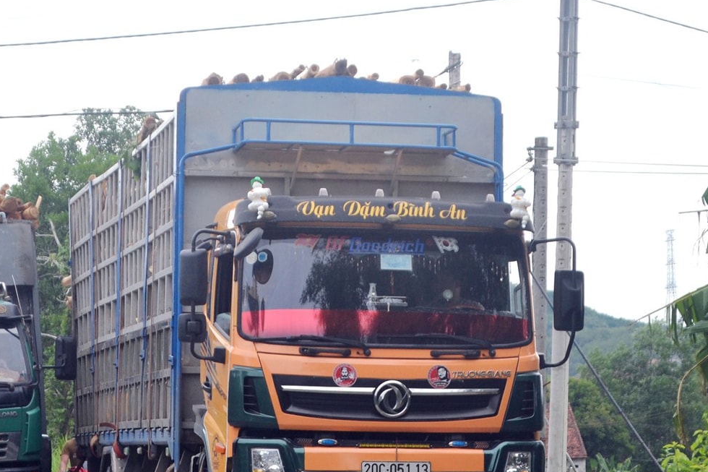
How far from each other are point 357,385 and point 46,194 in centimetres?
5274

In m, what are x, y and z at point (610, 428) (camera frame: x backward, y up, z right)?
(-69.30, -8.40, 11.18)

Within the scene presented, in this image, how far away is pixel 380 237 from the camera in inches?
466

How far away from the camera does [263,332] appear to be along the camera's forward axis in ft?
37.7

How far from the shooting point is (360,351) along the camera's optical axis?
449 inches

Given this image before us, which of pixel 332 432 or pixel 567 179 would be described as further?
pixel 567 179

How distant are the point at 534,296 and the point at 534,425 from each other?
1066 mm

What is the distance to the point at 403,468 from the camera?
11.4 meters

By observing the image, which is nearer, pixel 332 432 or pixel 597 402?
pixel 332 432

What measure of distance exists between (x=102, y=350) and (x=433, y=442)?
701 cm

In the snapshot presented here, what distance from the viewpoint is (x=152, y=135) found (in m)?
14.8

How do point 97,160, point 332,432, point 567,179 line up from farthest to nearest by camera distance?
point 97,160, point 567,179, point 332,432

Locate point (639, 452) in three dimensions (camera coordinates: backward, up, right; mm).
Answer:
(-68710, -9328, 12339)

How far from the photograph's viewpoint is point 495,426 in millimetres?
11649

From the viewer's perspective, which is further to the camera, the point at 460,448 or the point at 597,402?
the point at 597,402

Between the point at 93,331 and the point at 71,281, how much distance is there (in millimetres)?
2018

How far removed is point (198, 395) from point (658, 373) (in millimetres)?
55490

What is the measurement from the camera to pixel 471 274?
11915 millimetres

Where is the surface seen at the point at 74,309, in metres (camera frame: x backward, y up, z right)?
(-20.11, -0.93, -3.52)

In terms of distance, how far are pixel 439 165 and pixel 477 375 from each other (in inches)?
97.1

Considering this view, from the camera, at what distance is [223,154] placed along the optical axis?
13326 millimetres

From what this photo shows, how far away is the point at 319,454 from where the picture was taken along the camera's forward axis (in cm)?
1130

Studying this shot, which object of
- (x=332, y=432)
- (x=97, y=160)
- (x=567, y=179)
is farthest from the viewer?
(x=97, y=160)
